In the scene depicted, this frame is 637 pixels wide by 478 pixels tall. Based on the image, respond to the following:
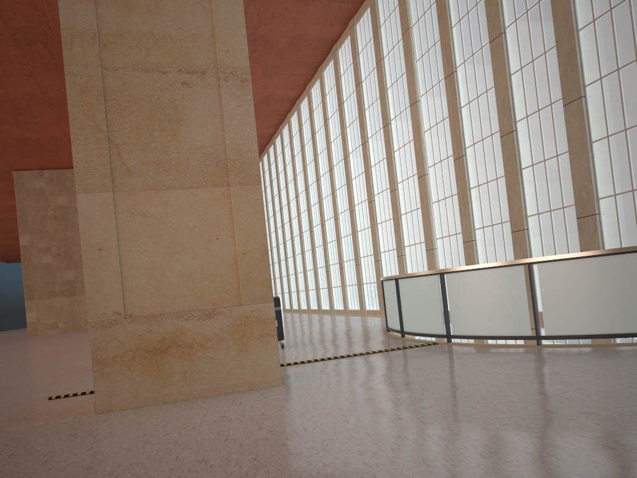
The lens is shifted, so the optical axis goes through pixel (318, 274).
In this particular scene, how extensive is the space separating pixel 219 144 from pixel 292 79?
110ft

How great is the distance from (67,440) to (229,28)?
7145mm

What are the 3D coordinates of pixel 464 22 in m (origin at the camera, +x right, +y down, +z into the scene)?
(5.80, -10.05, 21.88)

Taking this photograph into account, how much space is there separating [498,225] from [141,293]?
15.6 meters

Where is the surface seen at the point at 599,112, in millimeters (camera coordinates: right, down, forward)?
(8106, -4667, 15852)

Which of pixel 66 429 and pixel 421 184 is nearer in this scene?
pixel 66 429

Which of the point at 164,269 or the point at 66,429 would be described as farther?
the point at 164,269

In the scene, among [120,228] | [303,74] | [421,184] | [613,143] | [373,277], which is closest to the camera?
[120,228]

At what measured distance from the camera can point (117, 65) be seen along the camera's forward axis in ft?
29.9

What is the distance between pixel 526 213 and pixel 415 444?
1584 centimetres

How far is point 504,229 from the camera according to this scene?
20.6 metres

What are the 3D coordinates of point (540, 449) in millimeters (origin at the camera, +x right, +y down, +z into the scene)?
(1925, 1509, 4777)

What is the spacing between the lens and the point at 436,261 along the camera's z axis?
25.7m

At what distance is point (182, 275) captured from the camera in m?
9.22

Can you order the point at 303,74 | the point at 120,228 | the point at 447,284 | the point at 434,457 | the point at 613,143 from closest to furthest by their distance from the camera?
the point at 434,457
the point at 120,228
the point at 447,284
the point at 613,143
the point at 303,74

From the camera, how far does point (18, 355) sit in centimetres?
2610

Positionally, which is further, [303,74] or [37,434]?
[303,74]

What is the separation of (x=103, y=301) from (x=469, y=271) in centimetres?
763

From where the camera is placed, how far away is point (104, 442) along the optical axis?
674cm

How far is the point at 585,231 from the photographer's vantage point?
16.6m

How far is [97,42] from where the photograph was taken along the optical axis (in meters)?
9.03

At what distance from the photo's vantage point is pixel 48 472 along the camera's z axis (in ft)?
18.5

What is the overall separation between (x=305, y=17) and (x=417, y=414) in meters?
30.2
